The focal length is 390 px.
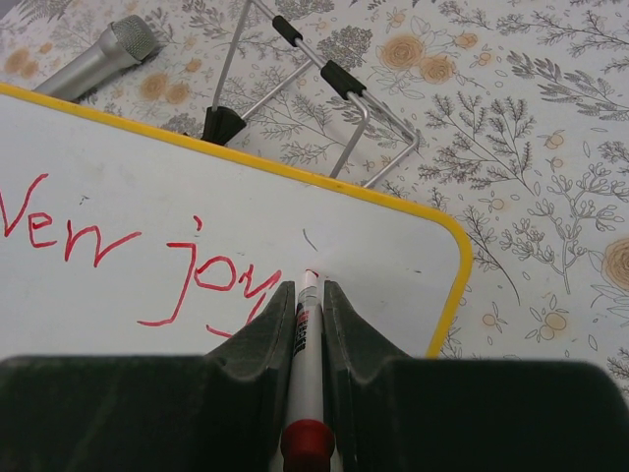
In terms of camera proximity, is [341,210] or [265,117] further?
[265,117]

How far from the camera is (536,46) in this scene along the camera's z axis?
328 millimetres

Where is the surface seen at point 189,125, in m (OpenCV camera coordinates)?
(-0.137, -0.125, 0.419)

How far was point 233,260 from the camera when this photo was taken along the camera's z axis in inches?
8.19

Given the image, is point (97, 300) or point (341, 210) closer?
point (341, 210)

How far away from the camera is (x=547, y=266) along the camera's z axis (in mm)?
275

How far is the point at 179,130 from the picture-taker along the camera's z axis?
42.1 centimetres

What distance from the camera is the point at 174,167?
20.4 centimetres

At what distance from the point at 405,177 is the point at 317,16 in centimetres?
21.9

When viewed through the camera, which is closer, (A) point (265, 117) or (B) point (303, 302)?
(B) point (303, 302)

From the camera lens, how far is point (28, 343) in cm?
23.9

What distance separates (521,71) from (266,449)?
1.202 feet

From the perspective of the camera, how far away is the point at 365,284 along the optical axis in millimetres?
195

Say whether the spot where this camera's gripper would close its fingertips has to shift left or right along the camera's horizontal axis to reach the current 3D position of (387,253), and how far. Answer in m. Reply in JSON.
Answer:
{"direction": "right", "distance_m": 0.037}

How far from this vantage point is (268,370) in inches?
2.74

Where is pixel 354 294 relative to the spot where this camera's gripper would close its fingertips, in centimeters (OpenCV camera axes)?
(2.2, 0.8, 4.8)

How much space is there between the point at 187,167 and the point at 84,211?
0.070 metres

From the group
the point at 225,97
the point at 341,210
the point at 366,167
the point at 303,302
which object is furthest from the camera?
the point at 225,97

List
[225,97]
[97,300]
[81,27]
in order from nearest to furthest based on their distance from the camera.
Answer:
[97,300]
[225,97]
[81,27]

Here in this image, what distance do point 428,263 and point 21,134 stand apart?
235mm

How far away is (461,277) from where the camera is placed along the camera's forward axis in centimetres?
18.5

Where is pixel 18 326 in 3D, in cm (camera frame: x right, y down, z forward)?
(-18.6, 5.4, 23.9)

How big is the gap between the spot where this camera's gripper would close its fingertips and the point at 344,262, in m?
0.050

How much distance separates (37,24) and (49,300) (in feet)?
1.835

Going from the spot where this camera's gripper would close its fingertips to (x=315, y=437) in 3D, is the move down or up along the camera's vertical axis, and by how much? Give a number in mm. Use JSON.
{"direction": "down", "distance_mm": 18}

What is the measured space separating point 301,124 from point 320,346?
12.03 inches

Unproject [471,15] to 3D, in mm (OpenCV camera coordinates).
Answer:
(146, -211, 357)
